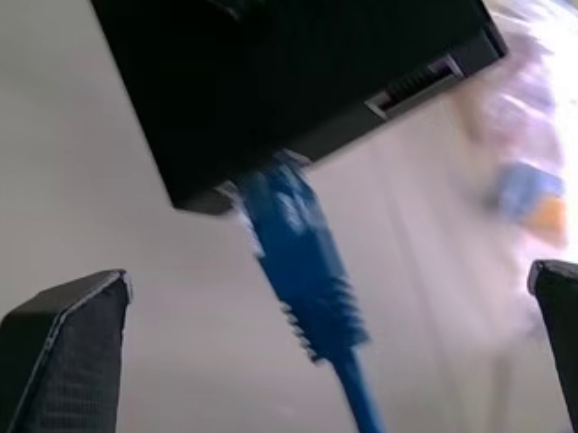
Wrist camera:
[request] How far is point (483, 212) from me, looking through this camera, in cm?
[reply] 43.9
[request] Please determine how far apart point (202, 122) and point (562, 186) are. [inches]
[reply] 14.3
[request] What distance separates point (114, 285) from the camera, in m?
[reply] 0.094
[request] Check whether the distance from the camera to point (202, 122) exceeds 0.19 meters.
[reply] nope
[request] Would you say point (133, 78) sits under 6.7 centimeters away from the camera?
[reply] nope
